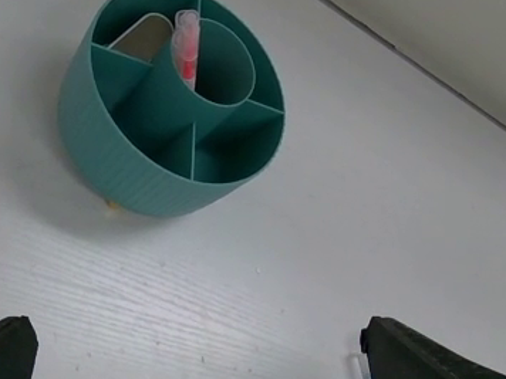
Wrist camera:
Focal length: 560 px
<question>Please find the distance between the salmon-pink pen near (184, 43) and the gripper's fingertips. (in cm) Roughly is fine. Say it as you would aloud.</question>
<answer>twenty-three centimetres</answer>
